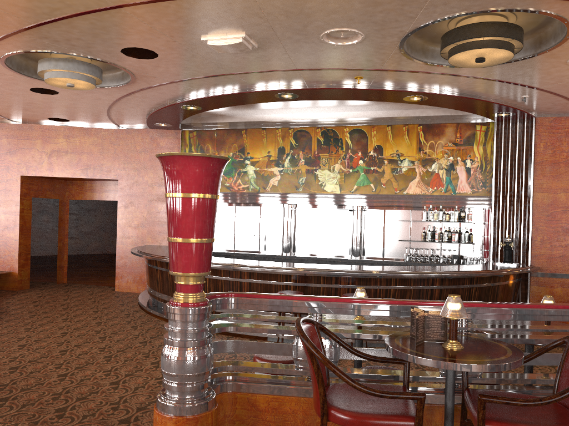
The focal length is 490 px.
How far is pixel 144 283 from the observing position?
417 inches

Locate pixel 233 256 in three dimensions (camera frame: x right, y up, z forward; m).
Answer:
(-1.05, -0.75, 10.04)

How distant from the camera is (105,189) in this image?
11432mm

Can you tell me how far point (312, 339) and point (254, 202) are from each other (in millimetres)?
7713

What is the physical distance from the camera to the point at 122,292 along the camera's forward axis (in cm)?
1064

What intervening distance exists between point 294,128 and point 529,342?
7.69 metres

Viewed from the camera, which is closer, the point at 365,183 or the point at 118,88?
the point at 118,88

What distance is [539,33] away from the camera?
530 cm

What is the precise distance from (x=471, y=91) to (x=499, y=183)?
2.32 metres

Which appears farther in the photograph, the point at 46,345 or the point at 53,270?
the point at 53,270

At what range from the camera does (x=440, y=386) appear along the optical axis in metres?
2.79

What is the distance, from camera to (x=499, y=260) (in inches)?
340

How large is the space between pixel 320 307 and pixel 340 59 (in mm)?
3854

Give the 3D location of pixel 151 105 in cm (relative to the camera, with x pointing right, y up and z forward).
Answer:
(-231, 199, 853)

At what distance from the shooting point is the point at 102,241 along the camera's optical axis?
21.1m

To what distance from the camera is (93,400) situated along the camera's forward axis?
450 centimetres

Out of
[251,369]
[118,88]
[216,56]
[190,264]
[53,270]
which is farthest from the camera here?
[53,270]

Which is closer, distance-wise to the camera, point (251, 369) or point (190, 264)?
point (190, 264)

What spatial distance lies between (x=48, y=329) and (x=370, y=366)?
220 inches

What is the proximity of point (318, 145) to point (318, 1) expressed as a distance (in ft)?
18.1

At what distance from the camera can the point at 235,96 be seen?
7.50m

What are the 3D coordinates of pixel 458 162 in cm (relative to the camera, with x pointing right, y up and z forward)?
(317, 105, 899)

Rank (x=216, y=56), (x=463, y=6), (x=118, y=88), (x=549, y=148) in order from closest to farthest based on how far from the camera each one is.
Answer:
(x=463, y=6) → (x=216, y=56) → (x=118, y=88) → (x=549, y=148)
